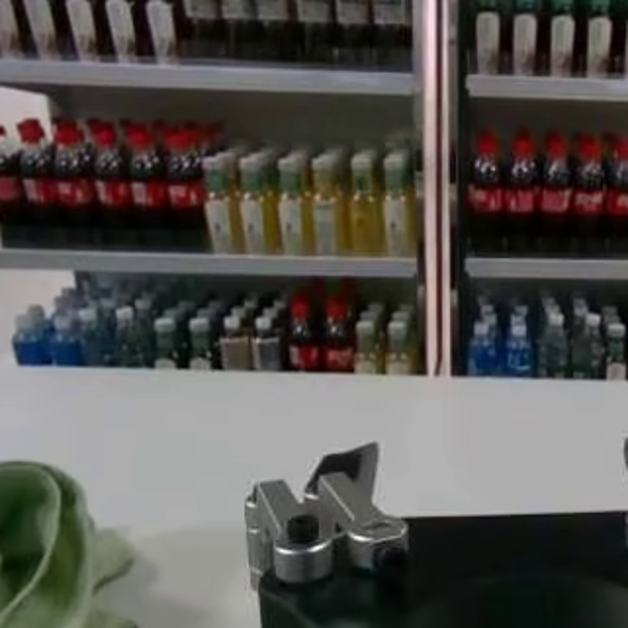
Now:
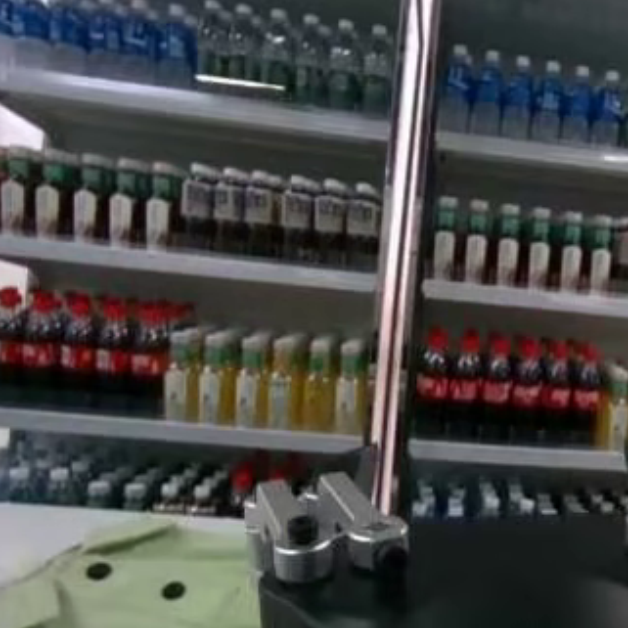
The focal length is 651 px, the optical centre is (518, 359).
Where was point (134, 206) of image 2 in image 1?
[133, 11]
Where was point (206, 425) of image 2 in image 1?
[255, 256]
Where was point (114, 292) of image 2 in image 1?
[138, 116]
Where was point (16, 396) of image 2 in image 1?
[64, 236]
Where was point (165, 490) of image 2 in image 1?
[227, 323]
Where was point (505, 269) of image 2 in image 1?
[560, 54]
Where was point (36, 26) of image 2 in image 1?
out of view
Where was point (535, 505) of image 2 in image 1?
[601, 320]
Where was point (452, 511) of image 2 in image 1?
[516, 332]
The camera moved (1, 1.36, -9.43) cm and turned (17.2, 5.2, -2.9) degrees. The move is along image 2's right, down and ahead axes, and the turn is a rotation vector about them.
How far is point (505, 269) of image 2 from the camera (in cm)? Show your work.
Same point in image 1: (560, 54)
Lens distortion: small
Without the rotation = (560, 54) rotated by (-17.2, -5.2, 2.9) degrees = (509, 270)
Parallax in x = 509 - 505 = 4 px, too small to triangulate
Estimated depth ~ 149.7 cm
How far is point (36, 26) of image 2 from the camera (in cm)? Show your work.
Same point in image 1: out of view, so can't triangulate
Estimated depth ~ 136.6 cm
